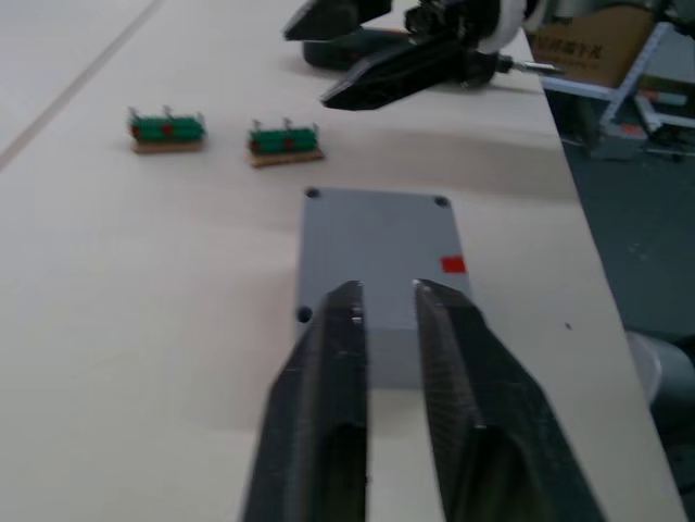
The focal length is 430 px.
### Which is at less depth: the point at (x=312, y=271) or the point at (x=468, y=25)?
the point at (x=312, y=271)

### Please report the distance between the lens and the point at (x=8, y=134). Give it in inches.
11.0 inches

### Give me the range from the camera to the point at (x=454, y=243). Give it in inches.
7.5 inches

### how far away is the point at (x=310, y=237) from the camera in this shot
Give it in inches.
7.3 inches

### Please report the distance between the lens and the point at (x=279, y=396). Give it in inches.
2.6 inches

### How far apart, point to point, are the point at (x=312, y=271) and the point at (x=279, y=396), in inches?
4.3 inches

